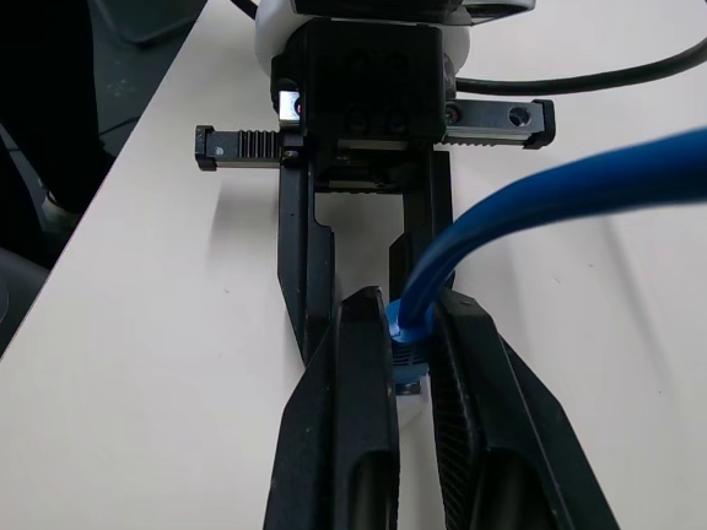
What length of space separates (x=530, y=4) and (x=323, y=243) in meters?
0.08

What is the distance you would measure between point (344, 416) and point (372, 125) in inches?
2.97

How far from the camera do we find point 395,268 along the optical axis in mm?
142

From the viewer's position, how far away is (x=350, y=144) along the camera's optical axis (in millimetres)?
120

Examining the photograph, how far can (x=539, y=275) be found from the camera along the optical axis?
0.19 meters

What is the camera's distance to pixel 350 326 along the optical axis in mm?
76

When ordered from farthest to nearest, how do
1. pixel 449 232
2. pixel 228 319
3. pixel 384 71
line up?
1. pixel 228 319
2. pixel 384 71
3. pixel 449 232

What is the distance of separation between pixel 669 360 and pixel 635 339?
0.045 ft

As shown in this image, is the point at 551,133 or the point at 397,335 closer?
the point at 397,335

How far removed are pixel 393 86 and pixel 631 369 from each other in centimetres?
13.5

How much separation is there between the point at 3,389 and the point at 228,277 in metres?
0.08

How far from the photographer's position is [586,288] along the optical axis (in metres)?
0.19

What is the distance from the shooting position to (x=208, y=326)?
16.3cm

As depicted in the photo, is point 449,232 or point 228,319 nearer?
point 449,232

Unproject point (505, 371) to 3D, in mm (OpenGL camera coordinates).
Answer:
(22, -15, -69)

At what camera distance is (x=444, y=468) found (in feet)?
0.24

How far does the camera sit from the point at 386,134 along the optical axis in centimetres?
11.7

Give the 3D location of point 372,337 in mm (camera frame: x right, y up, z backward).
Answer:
(3, -11, -74)

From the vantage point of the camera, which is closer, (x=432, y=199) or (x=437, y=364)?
(x=437, y=364)

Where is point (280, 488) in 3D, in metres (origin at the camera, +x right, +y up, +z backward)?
(-0.009, -0.027, -0.058)

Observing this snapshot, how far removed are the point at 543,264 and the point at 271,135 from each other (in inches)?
4.58

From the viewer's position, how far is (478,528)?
0.06m

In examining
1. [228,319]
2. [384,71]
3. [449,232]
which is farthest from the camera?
[228,319]
